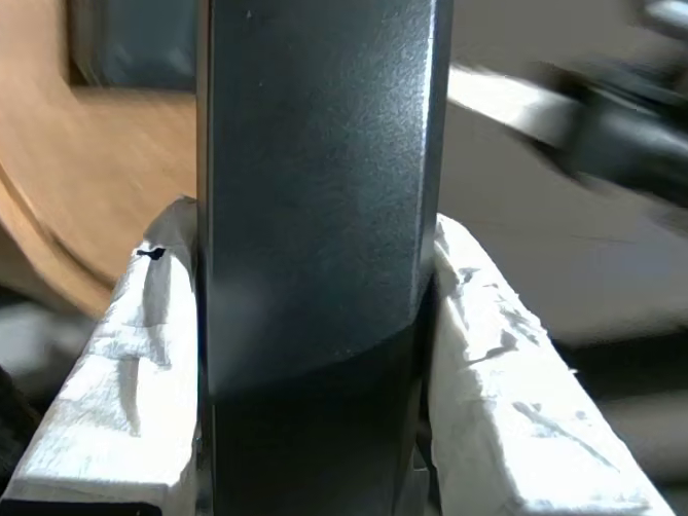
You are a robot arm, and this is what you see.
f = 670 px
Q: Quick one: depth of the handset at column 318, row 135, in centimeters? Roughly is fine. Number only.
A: 11
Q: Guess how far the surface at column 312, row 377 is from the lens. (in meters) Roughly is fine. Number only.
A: 0.12
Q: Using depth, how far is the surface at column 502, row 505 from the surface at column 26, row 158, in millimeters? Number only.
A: 277
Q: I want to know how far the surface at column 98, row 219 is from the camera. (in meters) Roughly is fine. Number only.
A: 0.33
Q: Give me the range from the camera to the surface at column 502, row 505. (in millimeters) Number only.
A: 81
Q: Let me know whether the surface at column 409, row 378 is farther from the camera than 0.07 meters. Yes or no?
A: Yes
